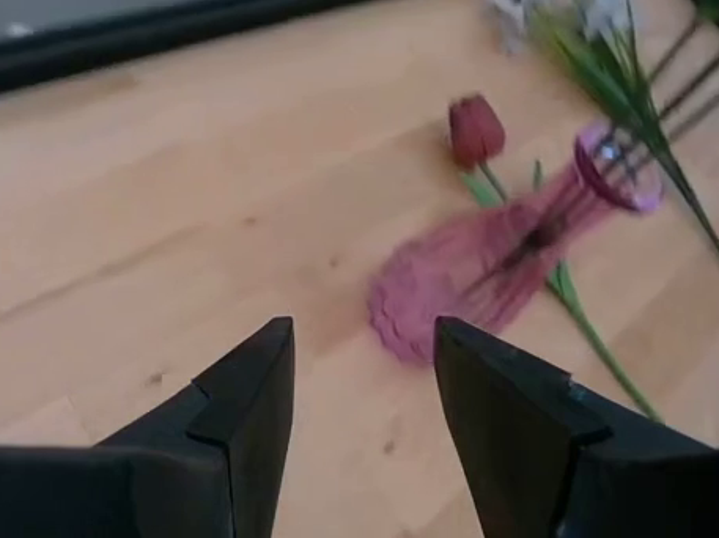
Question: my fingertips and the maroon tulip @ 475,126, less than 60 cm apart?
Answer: yes

